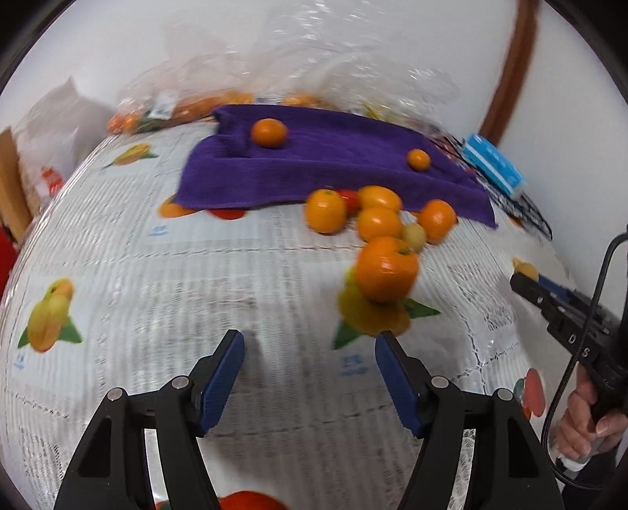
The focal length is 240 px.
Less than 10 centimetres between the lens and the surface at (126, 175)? no
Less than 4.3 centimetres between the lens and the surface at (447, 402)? no
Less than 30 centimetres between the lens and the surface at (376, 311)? yes
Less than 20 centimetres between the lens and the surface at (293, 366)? yes
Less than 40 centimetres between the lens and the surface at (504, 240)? yes
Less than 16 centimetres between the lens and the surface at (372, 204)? no
